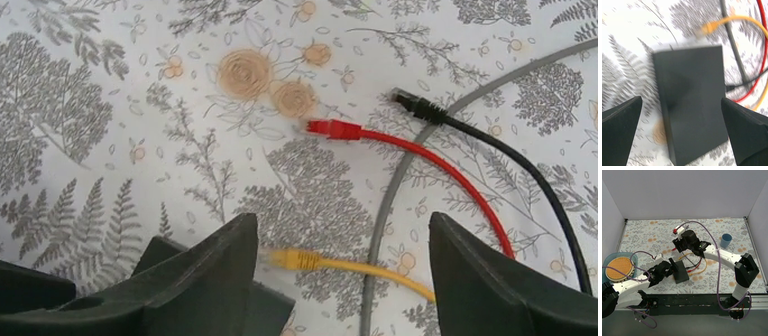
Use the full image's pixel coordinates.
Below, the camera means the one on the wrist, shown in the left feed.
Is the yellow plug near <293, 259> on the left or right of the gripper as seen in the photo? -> left
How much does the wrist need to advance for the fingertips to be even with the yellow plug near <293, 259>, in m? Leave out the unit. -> 0.058
